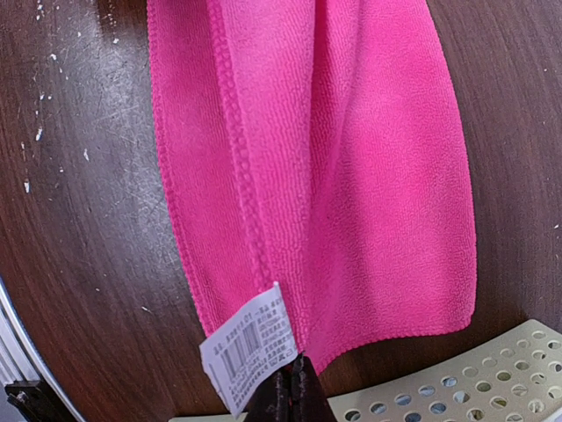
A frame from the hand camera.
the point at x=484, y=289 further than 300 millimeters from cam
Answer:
no
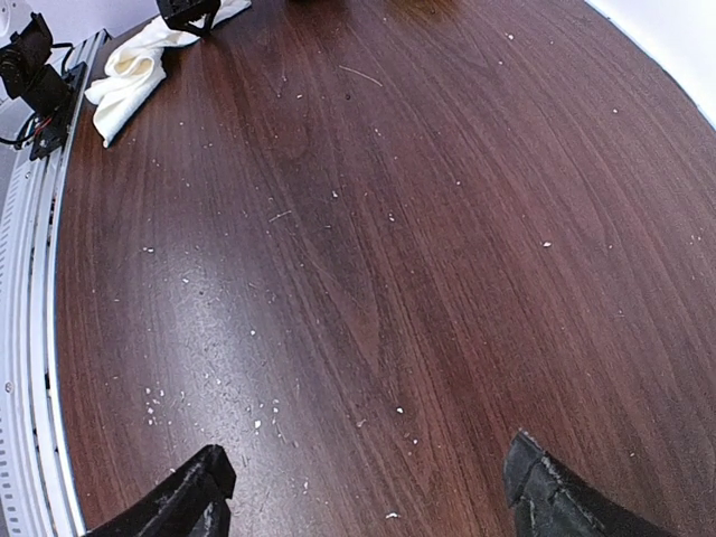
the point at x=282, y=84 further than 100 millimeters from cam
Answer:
yes
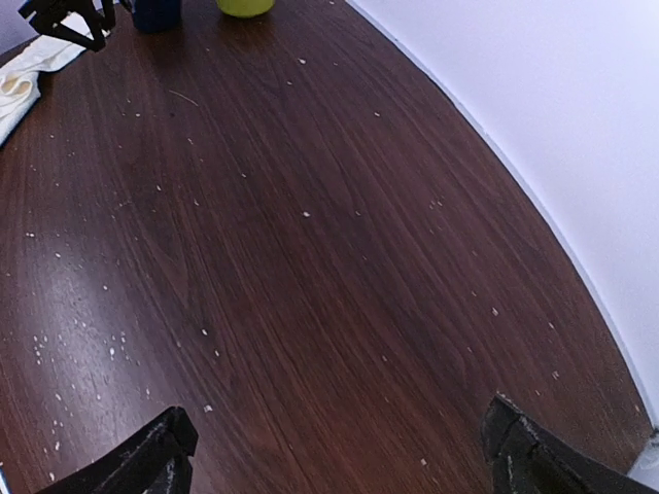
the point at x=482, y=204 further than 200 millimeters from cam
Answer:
yes
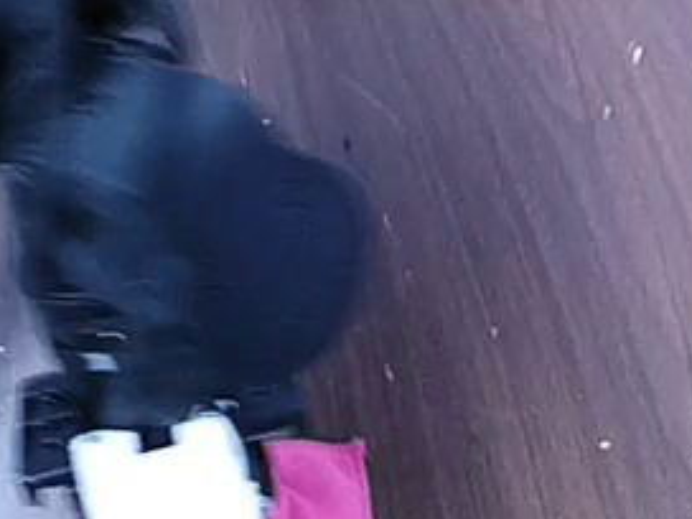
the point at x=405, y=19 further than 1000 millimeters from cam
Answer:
no
